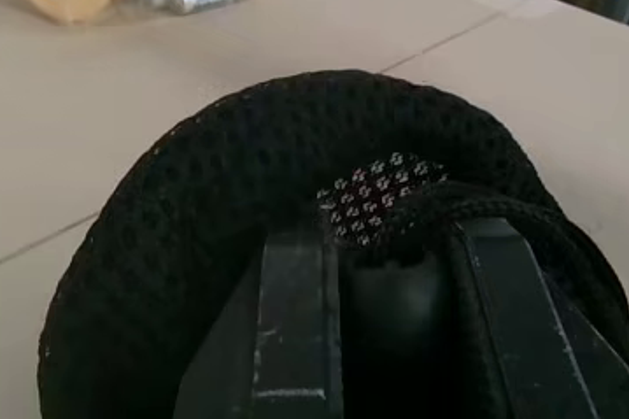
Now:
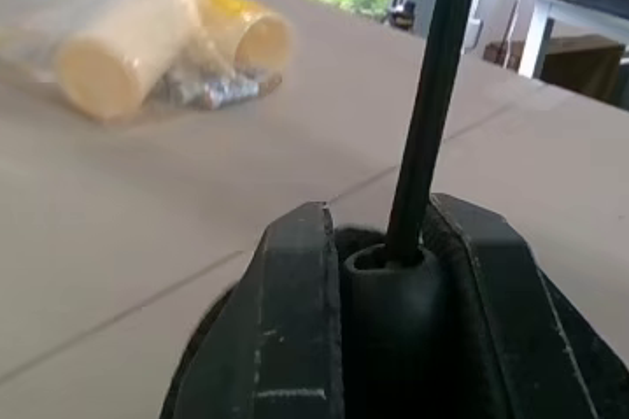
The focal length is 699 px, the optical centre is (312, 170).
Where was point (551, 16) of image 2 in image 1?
out of view
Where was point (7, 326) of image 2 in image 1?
out of view
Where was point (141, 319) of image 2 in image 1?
hidden
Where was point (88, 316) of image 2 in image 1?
[49, 222]
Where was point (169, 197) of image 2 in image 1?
[138, 101]
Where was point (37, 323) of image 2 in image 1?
out of view
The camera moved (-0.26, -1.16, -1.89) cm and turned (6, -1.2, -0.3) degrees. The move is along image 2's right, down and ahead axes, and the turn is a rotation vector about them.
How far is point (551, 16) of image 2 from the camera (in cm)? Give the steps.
Match in image 1: out of view, so can't triangulate
Depth by eye ≈ 145.5 cm
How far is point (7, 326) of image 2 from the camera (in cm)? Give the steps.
Match in image 1: out of view, so can't triangulate
Depth by eye ≈ 23.7 cm
